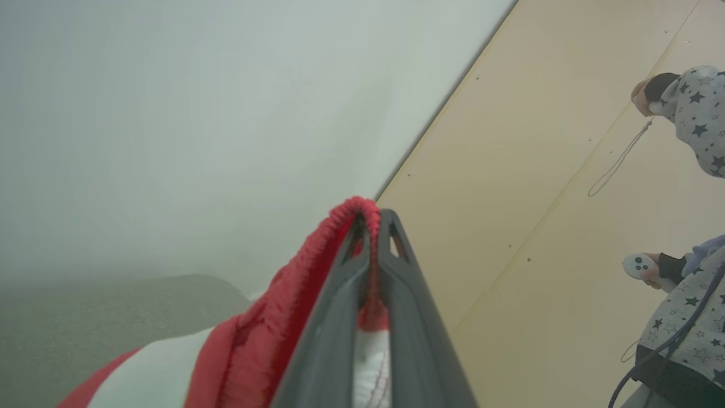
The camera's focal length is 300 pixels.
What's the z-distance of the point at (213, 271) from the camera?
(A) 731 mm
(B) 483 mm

(A) 731 mm

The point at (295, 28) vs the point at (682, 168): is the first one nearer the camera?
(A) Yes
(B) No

(A) Yes

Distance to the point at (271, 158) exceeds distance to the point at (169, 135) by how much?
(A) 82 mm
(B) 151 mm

(B) 151 mm

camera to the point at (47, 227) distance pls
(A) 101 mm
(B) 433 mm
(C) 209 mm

(B) 433 mm

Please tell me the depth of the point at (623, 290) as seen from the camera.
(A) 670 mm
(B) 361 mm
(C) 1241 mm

(A) 670 mm

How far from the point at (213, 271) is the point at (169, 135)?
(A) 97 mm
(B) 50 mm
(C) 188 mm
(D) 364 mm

(D) 364 mm

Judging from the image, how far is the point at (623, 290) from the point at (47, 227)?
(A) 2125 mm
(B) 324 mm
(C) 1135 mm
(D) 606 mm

(C) 1135 mm

